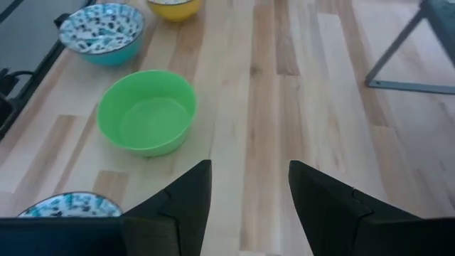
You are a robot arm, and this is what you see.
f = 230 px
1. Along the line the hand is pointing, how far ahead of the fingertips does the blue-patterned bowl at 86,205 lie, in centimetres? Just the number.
8.3
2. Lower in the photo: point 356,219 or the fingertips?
Point 356,219
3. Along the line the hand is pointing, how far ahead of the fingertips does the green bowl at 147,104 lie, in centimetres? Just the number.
22.6
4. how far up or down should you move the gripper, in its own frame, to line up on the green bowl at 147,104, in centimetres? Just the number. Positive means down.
2.6
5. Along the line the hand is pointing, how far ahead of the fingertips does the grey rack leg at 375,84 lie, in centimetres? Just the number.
27.5
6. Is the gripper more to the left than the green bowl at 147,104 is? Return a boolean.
False
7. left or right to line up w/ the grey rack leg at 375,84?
right
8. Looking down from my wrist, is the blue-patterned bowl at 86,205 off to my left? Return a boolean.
True
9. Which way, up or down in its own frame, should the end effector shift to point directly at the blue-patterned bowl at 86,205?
down
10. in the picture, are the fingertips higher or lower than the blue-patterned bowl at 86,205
Higher
